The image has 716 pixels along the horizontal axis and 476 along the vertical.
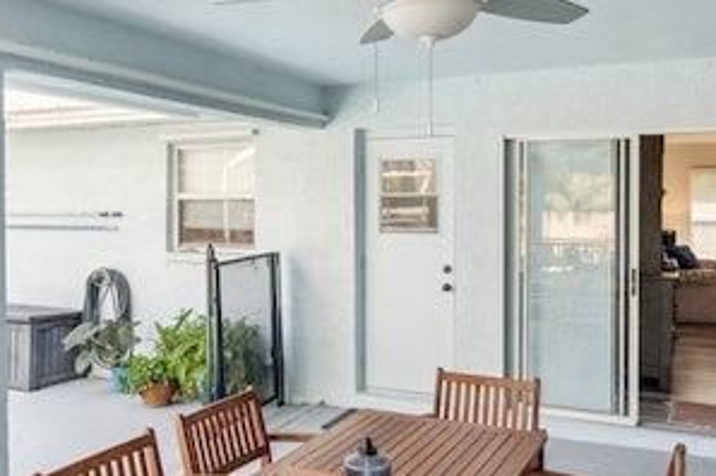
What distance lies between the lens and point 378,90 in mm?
5325

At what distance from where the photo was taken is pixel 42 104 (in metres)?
6.50

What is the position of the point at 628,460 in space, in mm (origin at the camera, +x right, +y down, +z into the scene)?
(1724, 1414, 4538)

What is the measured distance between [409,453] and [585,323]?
2.85 m

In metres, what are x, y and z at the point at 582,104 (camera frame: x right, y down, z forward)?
(1.56, -0.93, 4.90)

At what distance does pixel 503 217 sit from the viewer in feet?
16.9

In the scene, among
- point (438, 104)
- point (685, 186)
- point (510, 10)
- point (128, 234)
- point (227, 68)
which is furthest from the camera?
point (685, 186)

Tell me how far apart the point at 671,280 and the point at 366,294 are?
8.82 ft

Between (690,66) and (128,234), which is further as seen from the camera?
(128,234)

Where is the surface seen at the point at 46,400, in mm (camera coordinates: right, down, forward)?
(-2686, 1396, 6136)

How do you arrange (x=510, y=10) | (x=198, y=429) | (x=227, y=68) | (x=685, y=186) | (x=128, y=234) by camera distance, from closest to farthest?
1. (x=510, y=10)
2. (x=198, y=429)
3. (x=227, y=68)
4. (x=128, y=234)
5. (x=685, y=186)

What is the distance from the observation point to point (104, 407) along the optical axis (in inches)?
230

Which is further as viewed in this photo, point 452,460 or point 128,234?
point 128,234

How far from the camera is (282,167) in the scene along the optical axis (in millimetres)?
5942

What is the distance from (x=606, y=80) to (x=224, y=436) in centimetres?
354

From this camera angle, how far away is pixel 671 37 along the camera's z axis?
13.0ft

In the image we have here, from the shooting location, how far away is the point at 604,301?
16.4 feet

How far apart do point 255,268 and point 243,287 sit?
18cm

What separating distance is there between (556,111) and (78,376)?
16.5 ft

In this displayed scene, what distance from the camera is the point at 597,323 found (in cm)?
503

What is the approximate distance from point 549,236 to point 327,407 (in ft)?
7.29

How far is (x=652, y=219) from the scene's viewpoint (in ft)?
20.1

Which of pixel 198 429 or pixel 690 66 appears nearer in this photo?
pixel 198 429
